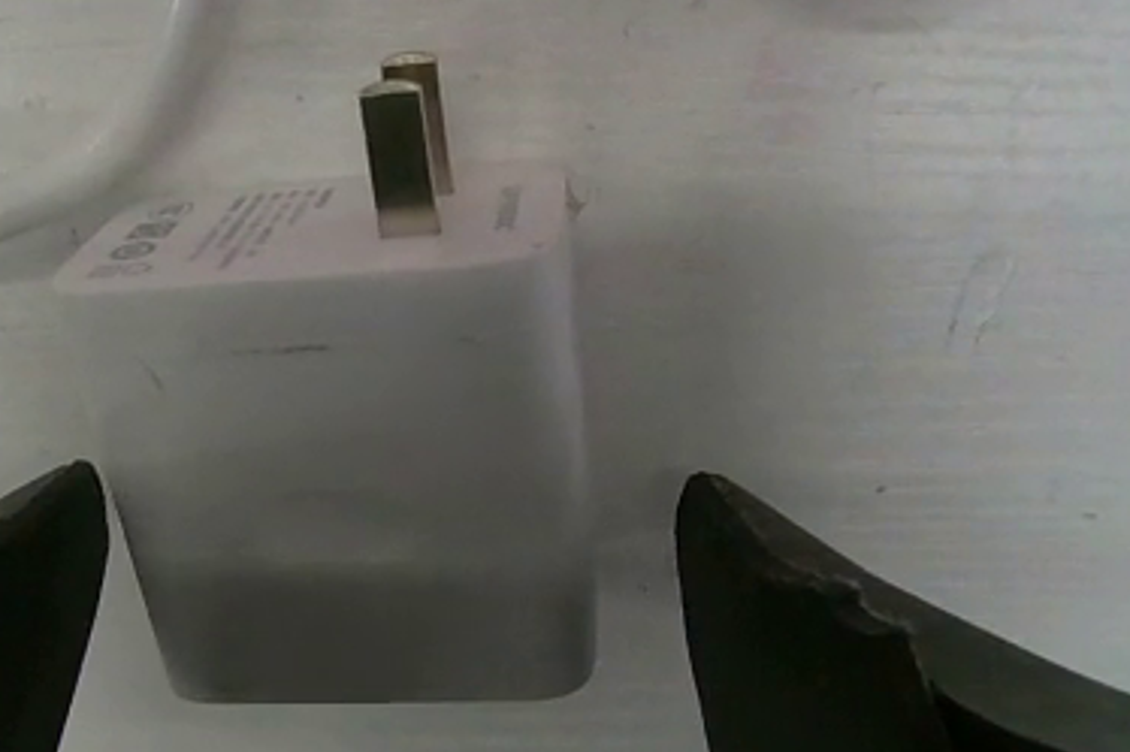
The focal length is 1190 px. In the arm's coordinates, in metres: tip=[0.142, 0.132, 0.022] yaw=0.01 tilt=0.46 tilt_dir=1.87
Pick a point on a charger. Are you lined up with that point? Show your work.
Charger: at (333, 366)
Where the gripper would land: (389, 503)
Offset right in the image ≈ -0.002 m
Offset up in the image ≈ 0.028 m
Image right, in the arm's axes = (cos(yaw), sin(yaw)) = (cos(0.01), sin(0.01)) = (1.000, 0.010)
Image up, in the arm's axes = (-sin(yaw), cos(yaw)) = (-0.010, 1.000)
Move = offset right * image right + offset up * image up = -0.002 * (1.000, 0.010) + 0.028 * (-0.010, 1.000) = (-0.002, 0.028) m
Goal = tip + move = (0.142, 0.132) + (-0.002, 0.028) = (0.140, 0.160) m
Length of the move = sqrt((-0.002)^2 + 0.028^2) = 0.028 m
Lined up (within 0.02 m)? 0.028 >= 0.02, so no
